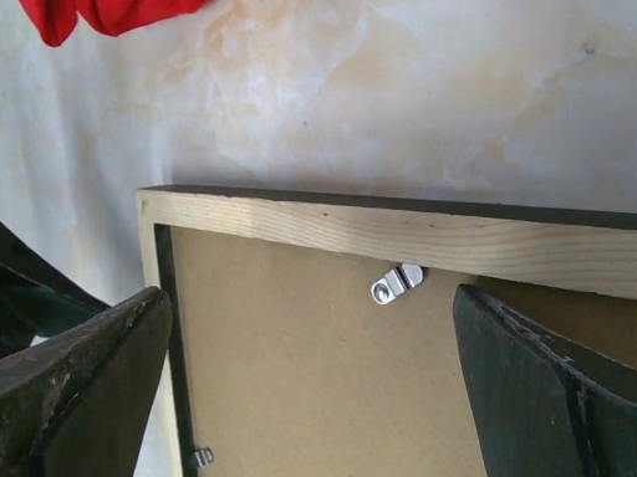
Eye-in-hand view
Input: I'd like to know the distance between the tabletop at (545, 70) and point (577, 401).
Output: ~88 mm.
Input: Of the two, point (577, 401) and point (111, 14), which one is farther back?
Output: Point (111, 14).
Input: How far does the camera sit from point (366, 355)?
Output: ~182 mm.
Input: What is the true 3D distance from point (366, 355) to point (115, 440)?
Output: ~91 mm.
